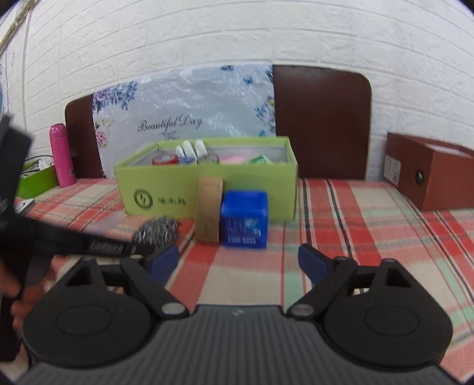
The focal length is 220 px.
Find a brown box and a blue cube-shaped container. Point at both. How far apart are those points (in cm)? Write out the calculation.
Brown box: pixel (209, 190), depth ≈ 27.1 cm
Blue cube-shaped container: pixel (244, 210), depth ≈ 24.7 cm
Difference in the image plane ≈ 4.8 cm
Depth difference = 27.1 - 24.7 = 2.4 cm
Total distance = √(difference in the image plane² + depth difference²) = √(4.8² + 2.4²) = 5.4 cm
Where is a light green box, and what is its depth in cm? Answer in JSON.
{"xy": [150, 190], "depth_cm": 31.8}
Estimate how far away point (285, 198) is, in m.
0.292
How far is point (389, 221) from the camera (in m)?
0.279
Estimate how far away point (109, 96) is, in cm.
47.0
